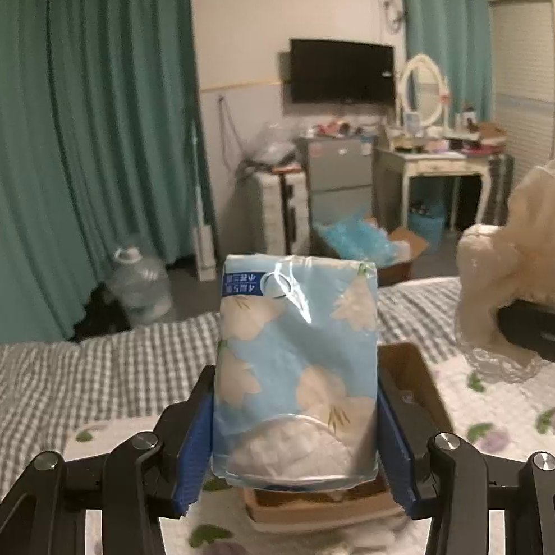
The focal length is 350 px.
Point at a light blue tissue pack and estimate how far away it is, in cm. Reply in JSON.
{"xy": [295, 376], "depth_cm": 9.1}
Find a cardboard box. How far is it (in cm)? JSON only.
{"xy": [409, 376], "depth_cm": 42.5}
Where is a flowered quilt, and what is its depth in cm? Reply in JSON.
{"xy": [549, 432], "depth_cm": 35.3}
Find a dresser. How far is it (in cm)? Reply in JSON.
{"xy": [443, 169], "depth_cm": 195.9}
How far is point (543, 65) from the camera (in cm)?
158.9
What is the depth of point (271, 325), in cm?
9.5
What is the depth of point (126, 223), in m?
2.062
